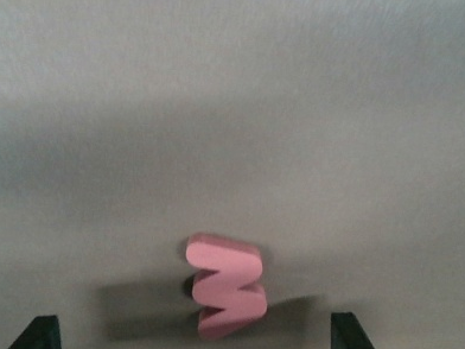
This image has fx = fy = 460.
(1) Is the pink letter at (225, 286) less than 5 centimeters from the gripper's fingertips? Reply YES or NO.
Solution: YES
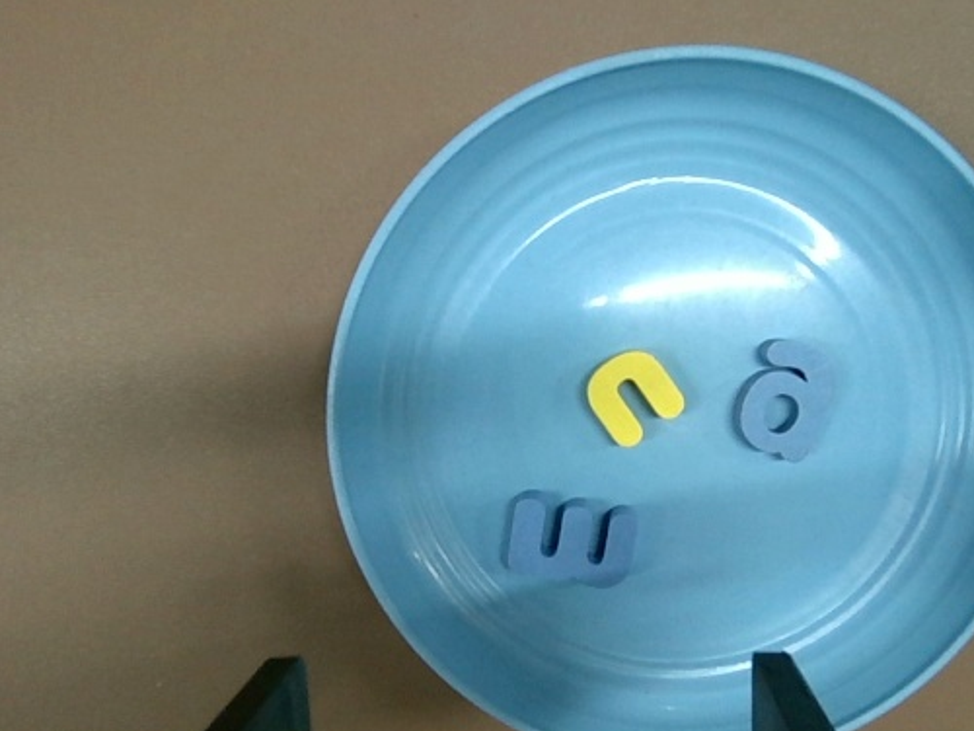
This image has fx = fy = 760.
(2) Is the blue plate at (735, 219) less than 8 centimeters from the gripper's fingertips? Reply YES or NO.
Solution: NO
